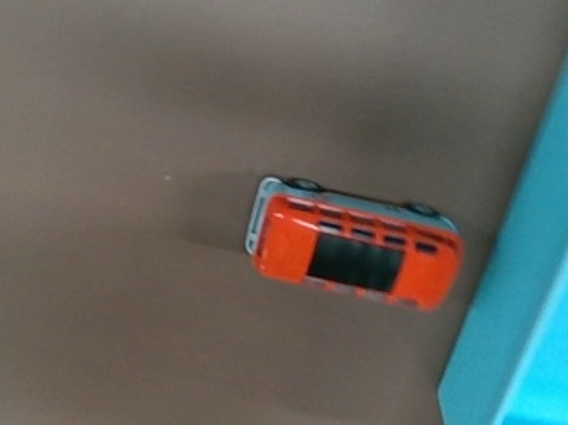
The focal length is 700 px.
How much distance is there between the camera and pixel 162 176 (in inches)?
16.56

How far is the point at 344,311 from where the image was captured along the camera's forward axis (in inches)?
18.02

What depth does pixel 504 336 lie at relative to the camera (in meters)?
0.386

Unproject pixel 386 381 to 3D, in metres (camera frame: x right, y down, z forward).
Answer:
(0.069, 0.116, 0.478)

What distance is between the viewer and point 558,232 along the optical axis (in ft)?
1.152

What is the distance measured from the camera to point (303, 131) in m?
0.416

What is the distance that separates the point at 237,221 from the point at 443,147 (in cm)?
13.0

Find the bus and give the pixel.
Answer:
(357, 246)

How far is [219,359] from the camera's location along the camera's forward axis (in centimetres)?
46.7

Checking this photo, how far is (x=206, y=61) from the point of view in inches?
15.72

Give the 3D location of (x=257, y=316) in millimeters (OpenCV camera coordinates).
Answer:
(-18, 69, 456)

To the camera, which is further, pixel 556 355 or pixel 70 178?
pixel 556 355

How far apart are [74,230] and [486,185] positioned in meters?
0.254

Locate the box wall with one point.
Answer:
(567,287)

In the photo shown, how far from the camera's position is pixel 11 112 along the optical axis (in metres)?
0.402

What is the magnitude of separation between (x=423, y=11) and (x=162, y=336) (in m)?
0.255

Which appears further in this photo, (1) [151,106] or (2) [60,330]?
(2) [60,330]

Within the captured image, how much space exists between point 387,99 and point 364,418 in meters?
0.223

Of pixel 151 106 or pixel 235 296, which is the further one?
pixel 235 296
